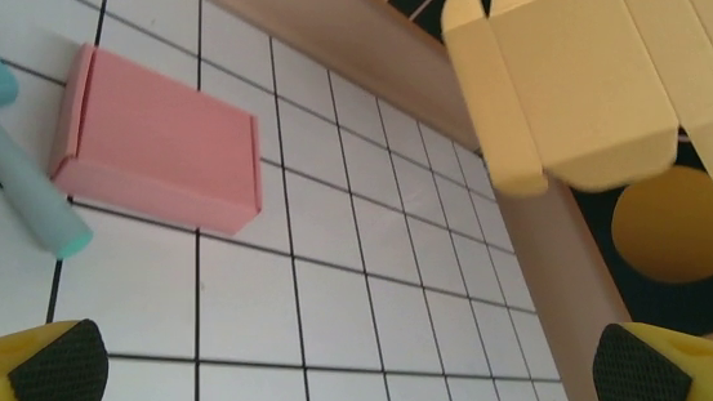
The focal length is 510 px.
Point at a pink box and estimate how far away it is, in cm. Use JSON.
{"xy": [146, 145], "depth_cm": 36.7}
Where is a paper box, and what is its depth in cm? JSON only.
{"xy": [587, 63], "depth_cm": 40.2}
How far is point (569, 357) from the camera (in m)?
0.78
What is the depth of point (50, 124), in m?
0.37
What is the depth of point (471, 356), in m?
0.60
